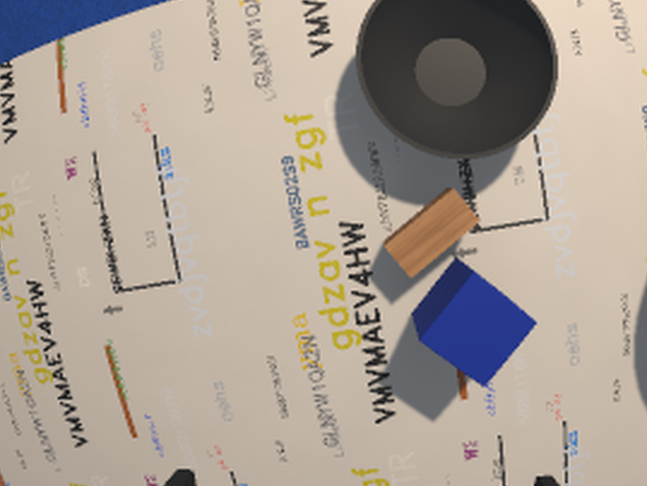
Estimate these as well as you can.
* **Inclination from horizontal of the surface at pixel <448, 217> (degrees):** 1
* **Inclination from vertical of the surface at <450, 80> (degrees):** 90
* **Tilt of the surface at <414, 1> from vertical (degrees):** 40
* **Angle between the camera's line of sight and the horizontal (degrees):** 81
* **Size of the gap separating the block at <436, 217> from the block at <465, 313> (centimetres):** 1.2
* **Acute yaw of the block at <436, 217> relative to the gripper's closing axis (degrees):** 41
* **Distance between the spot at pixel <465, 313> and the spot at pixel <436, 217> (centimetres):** 5.8
